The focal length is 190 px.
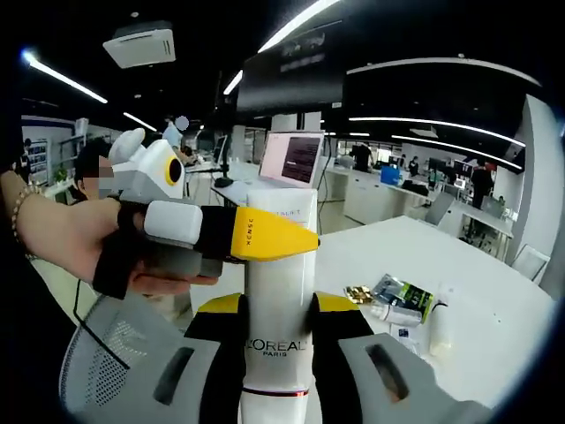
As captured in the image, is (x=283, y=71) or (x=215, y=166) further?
(x=215, y=166)

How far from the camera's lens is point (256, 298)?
0.332ft

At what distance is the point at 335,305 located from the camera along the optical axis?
0.088 meters

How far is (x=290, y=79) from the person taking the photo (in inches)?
21.58

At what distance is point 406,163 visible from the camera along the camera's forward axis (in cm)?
508.0

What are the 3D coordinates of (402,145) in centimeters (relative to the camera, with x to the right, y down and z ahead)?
(419.8, -231.1, 511.2)

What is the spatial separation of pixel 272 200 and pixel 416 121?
5.616 metres

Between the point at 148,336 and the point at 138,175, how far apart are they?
0.619 ft

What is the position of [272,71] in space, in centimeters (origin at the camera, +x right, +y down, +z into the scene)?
(-3.0, -57.5, 60.6)

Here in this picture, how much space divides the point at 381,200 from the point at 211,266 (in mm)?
2753

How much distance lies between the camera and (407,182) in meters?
2.183

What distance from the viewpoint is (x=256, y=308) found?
9.8cm

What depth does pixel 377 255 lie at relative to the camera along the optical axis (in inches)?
21.37

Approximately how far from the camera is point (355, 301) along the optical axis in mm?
353

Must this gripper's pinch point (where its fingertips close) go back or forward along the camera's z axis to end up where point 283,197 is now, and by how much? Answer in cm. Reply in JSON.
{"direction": "forward", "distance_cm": 2.0}

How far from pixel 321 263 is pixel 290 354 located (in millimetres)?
435

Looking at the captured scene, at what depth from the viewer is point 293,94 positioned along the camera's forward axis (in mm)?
549

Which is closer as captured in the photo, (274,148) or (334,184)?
(274,148)

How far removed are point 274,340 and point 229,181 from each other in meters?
0.748

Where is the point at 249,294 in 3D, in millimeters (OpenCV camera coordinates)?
(-18, 50, 105)

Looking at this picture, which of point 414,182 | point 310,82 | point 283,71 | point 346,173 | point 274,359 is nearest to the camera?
point 274,359

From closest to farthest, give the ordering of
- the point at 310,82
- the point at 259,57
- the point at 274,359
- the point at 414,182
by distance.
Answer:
1. the point at 274,359
2. the point at 310,82
3. the point at 259,57
4. the point at 414,182

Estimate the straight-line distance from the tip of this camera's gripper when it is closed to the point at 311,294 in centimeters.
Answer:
2.4

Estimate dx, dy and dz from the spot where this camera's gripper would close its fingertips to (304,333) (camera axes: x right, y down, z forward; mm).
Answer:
(3, 16, -34)

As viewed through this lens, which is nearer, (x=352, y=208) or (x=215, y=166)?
(x=215, y=166)

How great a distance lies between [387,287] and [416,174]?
6.041 meters

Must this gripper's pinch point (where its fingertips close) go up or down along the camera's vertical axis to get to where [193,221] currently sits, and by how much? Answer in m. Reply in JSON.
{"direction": "up", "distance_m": 0.051}
